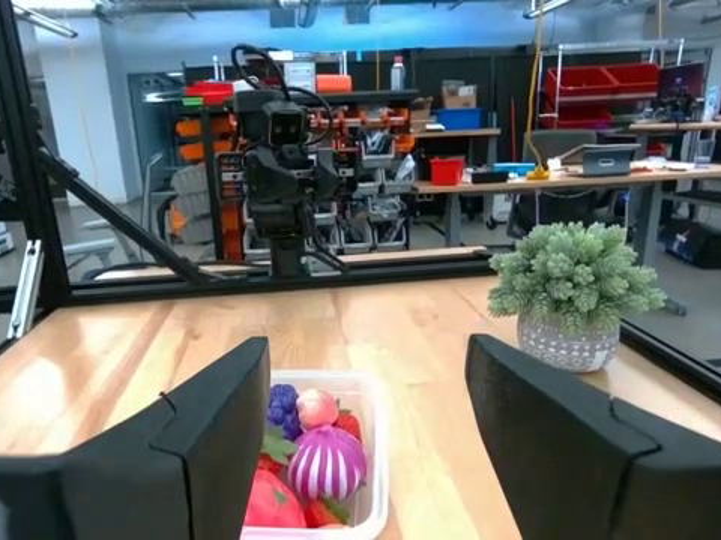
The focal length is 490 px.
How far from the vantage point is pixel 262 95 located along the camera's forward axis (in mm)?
614

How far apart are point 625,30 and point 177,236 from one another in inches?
185.89

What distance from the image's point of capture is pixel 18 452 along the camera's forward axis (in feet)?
1.228

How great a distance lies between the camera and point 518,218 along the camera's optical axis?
10.152ft

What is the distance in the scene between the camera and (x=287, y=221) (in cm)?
71.6

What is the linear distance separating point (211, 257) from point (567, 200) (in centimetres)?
206.1

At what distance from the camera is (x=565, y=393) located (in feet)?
0.255

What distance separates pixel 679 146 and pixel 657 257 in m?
0.890

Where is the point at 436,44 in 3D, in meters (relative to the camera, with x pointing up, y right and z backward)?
(2.223, 0.733, -4.857)

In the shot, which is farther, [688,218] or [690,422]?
[688,218]

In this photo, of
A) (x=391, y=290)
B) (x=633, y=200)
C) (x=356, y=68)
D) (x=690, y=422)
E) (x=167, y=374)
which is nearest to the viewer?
(x=690, y=422)

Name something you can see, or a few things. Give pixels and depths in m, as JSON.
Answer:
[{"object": "spiky magenta ball", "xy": [326, 461], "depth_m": 0.309}]

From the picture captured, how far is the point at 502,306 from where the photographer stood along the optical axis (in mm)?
494

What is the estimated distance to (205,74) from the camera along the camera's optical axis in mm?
4647

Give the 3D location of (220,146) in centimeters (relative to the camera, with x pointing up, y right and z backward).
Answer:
(67.4, -76.8, -259.5)

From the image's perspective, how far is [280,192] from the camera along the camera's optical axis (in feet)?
1.777

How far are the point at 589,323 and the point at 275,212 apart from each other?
0.436 meters

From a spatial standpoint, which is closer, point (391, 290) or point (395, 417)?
point (395, 417)
